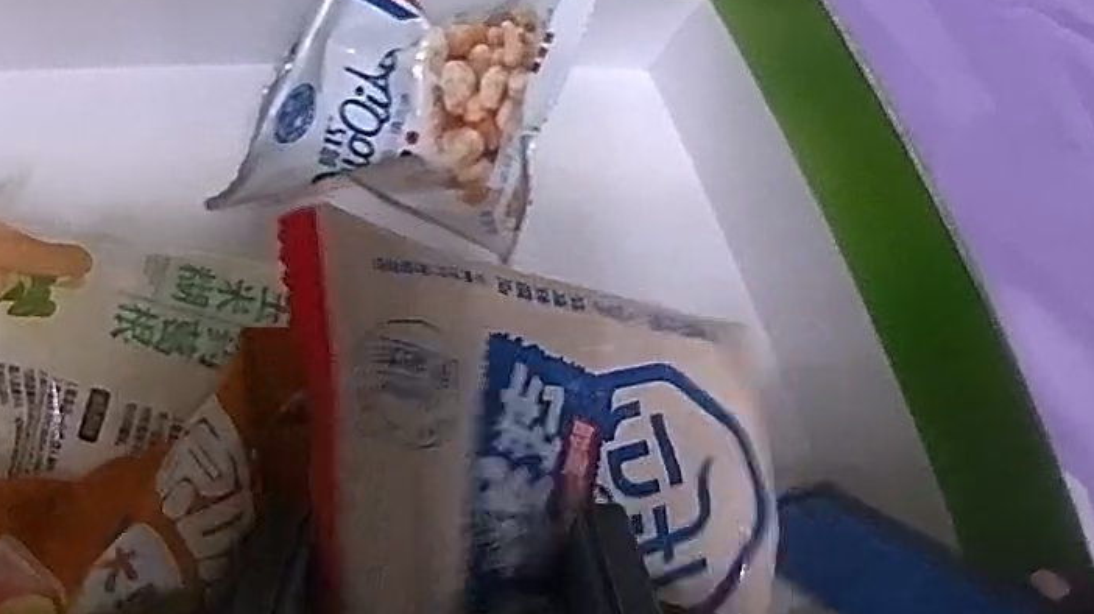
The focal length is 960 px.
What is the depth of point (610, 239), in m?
0.254
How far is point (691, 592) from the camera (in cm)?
13.1
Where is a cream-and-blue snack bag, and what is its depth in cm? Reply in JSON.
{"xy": [416, 108], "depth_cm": 19.4}
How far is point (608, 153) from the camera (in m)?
0.269
